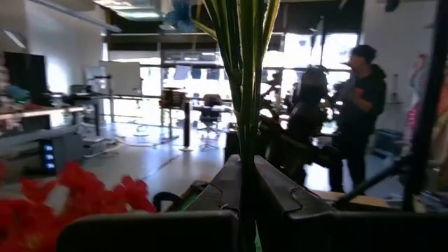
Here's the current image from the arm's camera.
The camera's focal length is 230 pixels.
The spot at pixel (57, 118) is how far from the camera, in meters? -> 3.091 meters
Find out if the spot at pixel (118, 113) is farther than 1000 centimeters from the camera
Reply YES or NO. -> NO
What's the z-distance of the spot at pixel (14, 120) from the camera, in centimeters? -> 253.0 centimeters
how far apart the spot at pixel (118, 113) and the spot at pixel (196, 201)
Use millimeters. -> 5110 millimeters
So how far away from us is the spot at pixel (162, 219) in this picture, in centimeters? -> 3.5 centimeters
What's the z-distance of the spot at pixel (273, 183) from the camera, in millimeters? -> 75 millimeters
